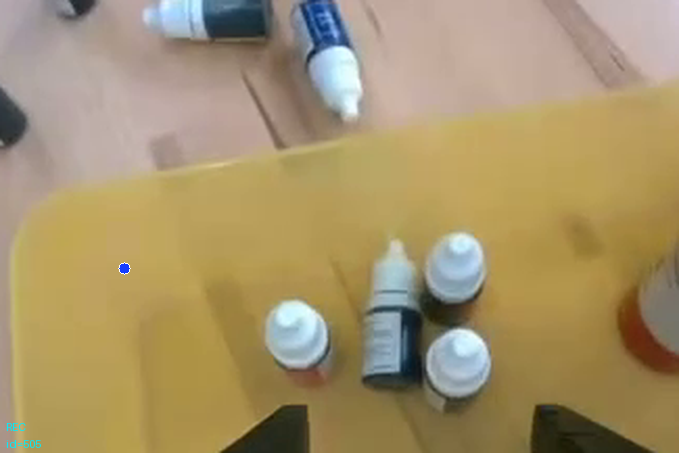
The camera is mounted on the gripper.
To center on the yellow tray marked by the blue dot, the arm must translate left.
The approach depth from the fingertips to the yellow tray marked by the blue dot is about 11 cm.
